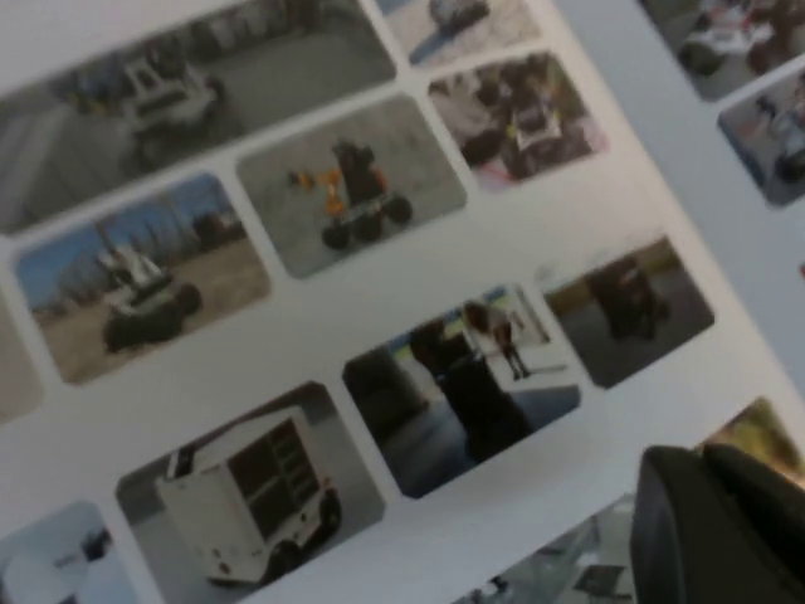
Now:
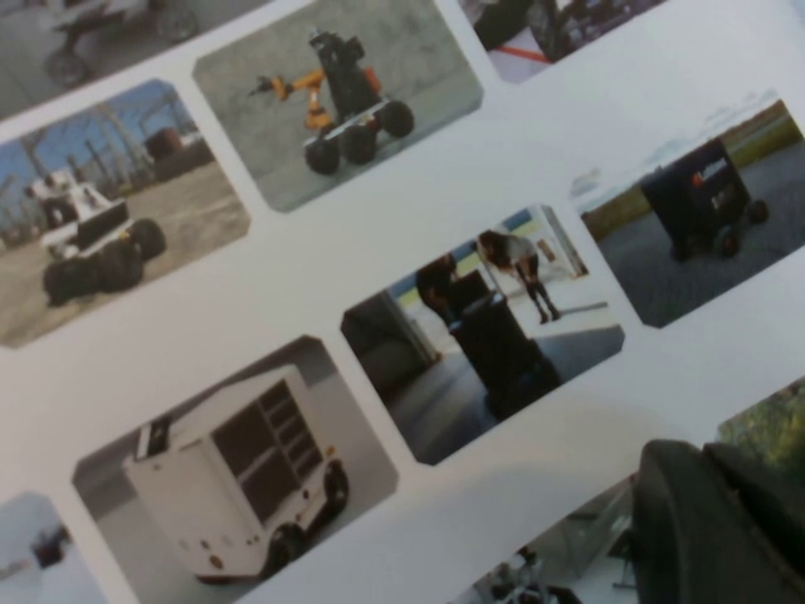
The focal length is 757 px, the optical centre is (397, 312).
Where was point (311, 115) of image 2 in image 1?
[329, 203]
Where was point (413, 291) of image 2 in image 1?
[406, 347]
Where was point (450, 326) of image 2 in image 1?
[437, 378]
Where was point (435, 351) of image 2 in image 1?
[424, 399]
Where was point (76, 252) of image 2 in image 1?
[130, 309]
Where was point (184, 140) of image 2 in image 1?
[224, 221]
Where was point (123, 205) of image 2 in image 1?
[171, 272]
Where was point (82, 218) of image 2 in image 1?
[137, 282]
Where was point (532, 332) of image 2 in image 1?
[507, 387]
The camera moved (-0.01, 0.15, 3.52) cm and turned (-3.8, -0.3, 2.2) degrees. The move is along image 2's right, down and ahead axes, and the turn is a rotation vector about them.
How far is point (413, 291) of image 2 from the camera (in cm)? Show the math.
Match in image 1: (406, 347)
Lens distortion: small
Without the rotation = (406, 347) rotated by (3.8, 0.3, -2.2) degrees = (410, 296)
Shift in y = 296 - 291 = 5 px, too small to triangulate
Estimated depth: about 15.9 cm
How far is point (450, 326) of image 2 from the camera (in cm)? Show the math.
Match in image 1: (437, 378)
Lens distortion: small
Without the rotation = (437, 378) rotated by (3.8, 0.3, -2.2) degrees = (442, 326)
Shift in x = 442 - 450 = -8 px, too small to triangulate
Estimated depth: about 15.9 cm
